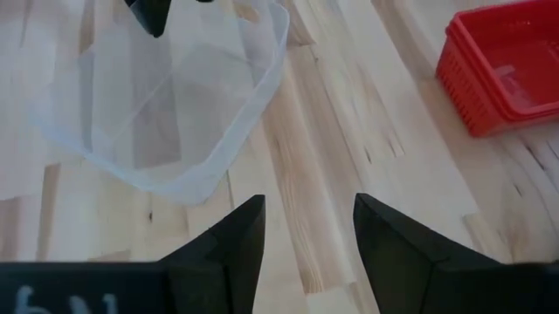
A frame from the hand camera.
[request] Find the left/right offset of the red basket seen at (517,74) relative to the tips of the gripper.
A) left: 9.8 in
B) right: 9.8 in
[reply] B) right: 9.8 in
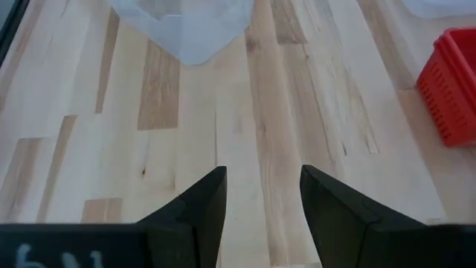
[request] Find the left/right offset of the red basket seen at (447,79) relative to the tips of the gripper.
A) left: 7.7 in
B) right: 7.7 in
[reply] B) right: 7.7 in
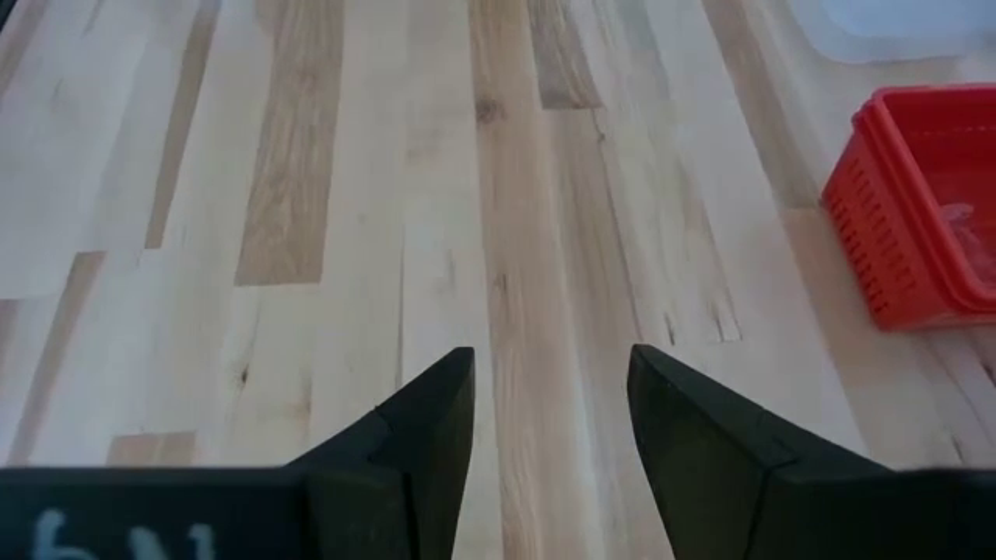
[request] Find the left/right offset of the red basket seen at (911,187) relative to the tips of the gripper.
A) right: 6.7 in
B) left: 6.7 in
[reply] A) right: 6.7 in
